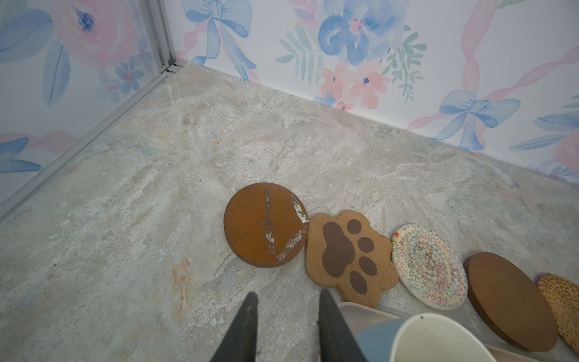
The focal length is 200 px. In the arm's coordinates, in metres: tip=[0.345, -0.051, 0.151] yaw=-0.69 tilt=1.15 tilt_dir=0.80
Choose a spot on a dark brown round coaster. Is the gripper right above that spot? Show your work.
Dark brown round coaster: pixel (264, 223)
Going straight down, the gripper lands at: (257, 333)
Gap right in the picture: about -0.001 m
Gap up in the picture: about 0.107 m
Picture right, in the arm's axes = (cos(yaw), sin(yaw)) = (cos(-0.69), sin(-0.69)) = (0.771, -0.637)
Picture up, in the arm's axes = (-sin(yaw), cos(yaw)) = (0.637, 0.771)
Move = gap right * picture right + gap up * picture up = -0.001 * (0.771, -0.637) + 0.107 * (0.637, 0.771) = (0.067, 0.083) m
New position = tip + move = (0.345, -0.051) + (0.067, 0.083) = (0.412, 0.032) m
Distance to move = sqrt(0.067^2 + 0.083^2) = 0.107 m
Lined up (within 0.02 m)? 0.107 >= 0.02, so no
